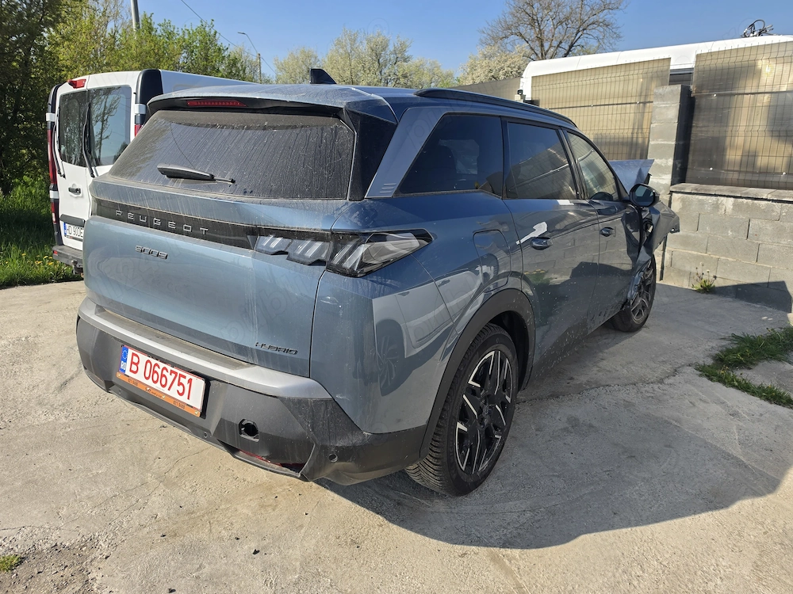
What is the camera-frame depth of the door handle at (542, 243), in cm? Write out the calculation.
Edge pixels: (530, 244), (552, 243)
Actual span across the view ≈ 9.5 cm
Span in pixels = sqrt((552 - 530)^2 + (244 - 243)^2) = 22 px
Focal length ≈ 530 px
Distance = focal length * actual span / span in pixels = 530 * 9.5 / 22 = 228.9 cm
